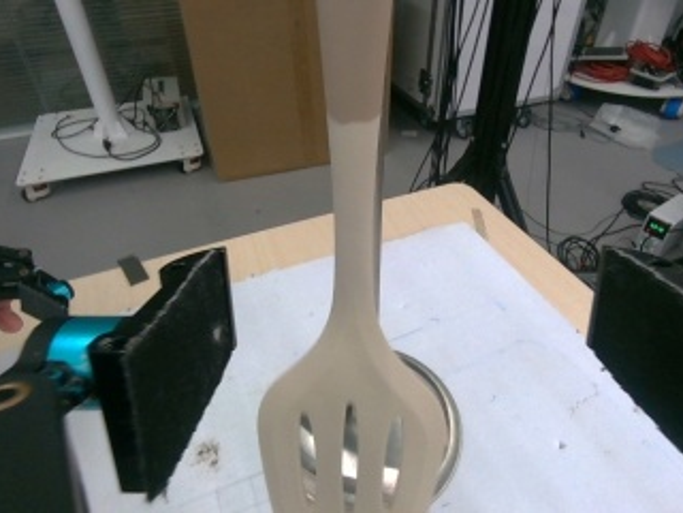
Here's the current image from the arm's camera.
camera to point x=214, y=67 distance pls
1.600 m
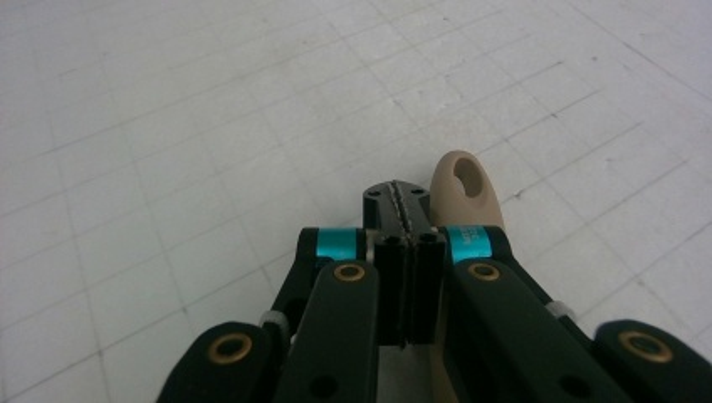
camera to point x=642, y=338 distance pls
0.054 m
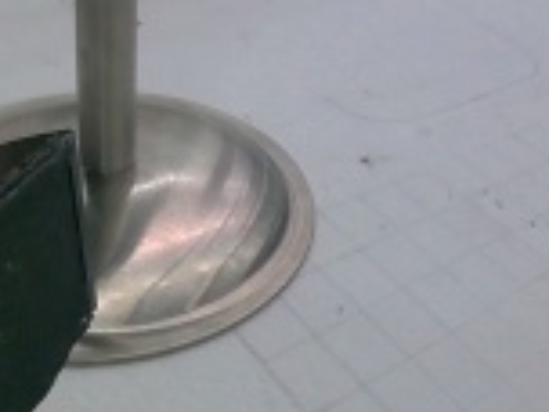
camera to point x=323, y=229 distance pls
0.299 m
